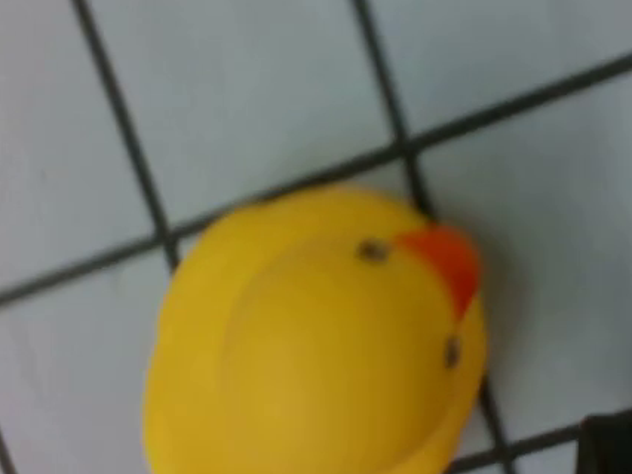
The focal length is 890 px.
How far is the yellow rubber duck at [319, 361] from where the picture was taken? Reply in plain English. Estimated at 10.2 centimetres.
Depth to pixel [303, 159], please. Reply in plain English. I'd estimate 14.3 centimetres.
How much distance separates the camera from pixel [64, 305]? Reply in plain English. Approximately 15.4 centimetres.
